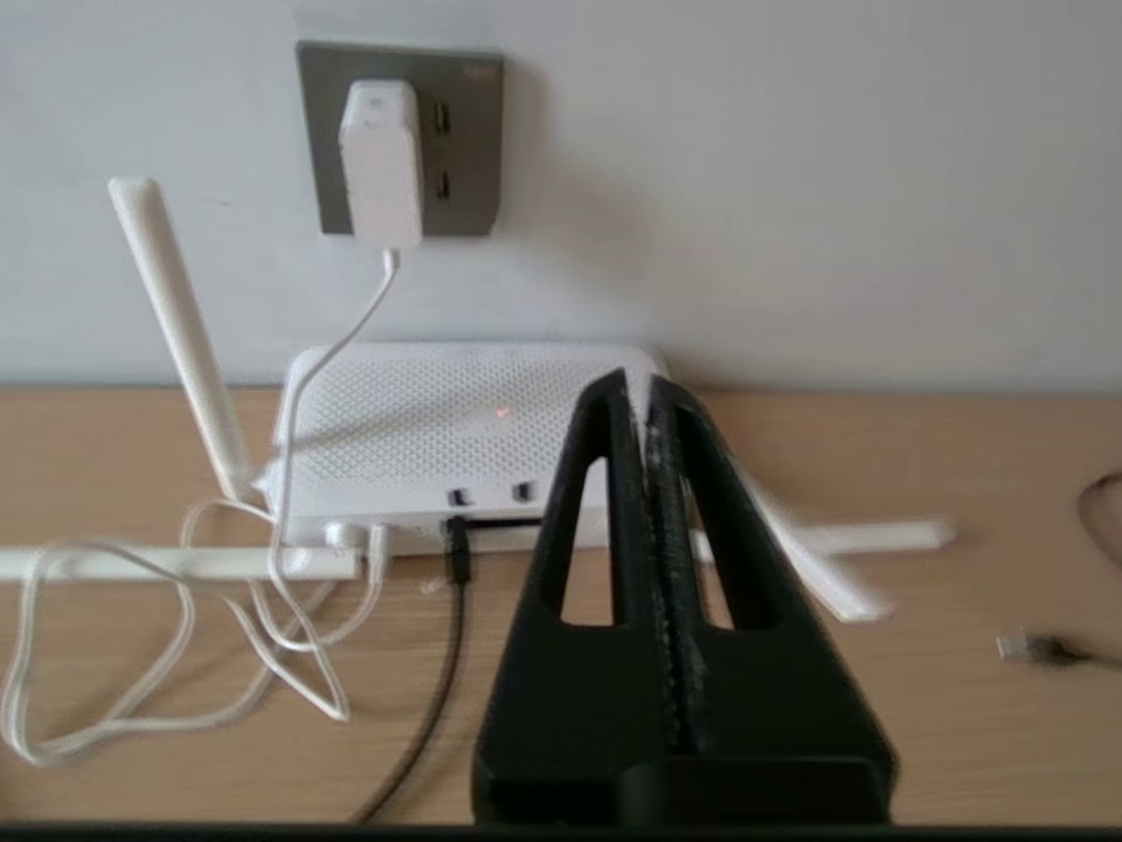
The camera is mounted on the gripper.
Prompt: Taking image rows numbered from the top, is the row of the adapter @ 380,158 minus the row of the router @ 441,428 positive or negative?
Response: negative

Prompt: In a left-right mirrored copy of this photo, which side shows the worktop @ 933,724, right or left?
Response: left

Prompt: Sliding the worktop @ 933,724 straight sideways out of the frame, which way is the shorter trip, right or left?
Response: right

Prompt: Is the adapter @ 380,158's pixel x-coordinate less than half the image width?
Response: yes

